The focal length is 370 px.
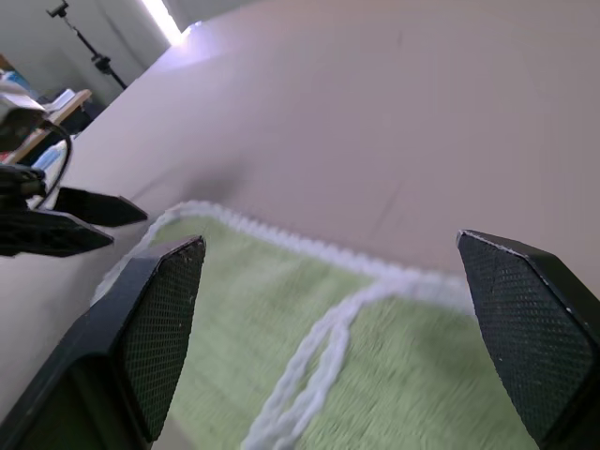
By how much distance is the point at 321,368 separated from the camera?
14.9 cm

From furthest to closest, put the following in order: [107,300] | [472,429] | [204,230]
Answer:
[204,230]
[472,429]
[107,300]

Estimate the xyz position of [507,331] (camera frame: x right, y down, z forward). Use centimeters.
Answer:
(4.5, 2.3, 7.8)

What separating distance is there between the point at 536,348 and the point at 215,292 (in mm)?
168

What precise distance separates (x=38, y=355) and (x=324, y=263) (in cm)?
22.9

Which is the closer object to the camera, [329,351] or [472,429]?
[472,429]

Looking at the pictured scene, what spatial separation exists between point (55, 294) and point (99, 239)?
0.112 metres

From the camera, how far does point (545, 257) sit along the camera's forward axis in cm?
7.2

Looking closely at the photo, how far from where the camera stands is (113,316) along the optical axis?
2.36 inches

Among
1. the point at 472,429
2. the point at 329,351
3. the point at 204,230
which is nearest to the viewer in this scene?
the point at 472,429

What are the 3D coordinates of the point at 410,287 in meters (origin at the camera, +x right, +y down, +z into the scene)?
(0.048, 0.026, 0.155)

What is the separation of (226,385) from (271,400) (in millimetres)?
27

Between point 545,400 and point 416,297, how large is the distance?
0.279 feet

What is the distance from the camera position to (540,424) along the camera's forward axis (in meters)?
0.067

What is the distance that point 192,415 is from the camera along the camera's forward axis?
167 mm

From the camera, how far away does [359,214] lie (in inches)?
7.90

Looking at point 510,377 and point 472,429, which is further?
point 472,429

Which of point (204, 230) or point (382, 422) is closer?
point (382, 422)

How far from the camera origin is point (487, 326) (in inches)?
3.44

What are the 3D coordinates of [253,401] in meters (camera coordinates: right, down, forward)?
(-0.017, 0.075, 0.154)

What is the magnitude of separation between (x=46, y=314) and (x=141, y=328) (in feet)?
0.981

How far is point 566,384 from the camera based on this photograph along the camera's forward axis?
61 mm

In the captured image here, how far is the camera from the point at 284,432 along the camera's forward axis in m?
0.139
